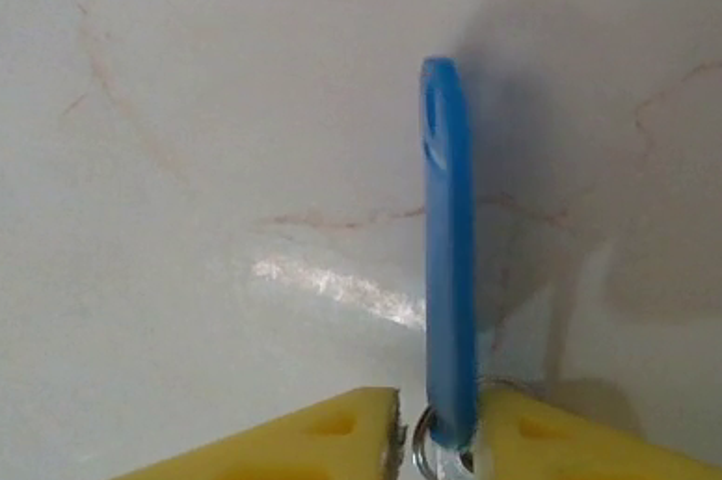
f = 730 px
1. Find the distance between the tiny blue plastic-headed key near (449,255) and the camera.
Estimated at 85 mm.
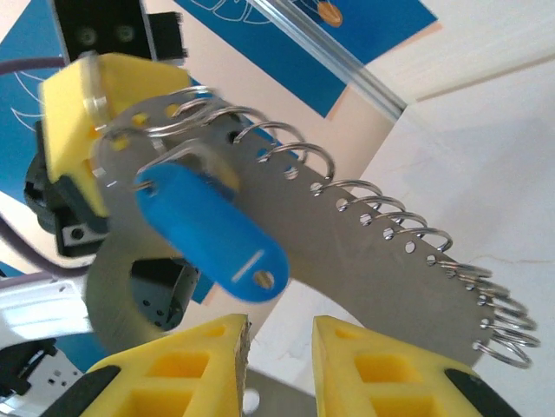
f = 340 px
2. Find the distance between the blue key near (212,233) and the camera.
Estimated at 89 mm.
